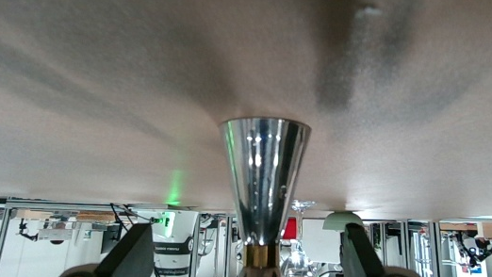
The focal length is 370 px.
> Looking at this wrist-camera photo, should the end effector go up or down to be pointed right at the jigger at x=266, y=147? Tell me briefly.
Move up in the image.
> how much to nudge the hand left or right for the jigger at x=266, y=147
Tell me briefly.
Just about 0.009m right.
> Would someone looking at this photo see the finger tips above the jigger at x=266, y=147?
No.
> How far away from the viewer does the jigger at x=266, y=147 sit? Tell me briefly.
The jigger at x=266, y=147 sits about 0.146m away.
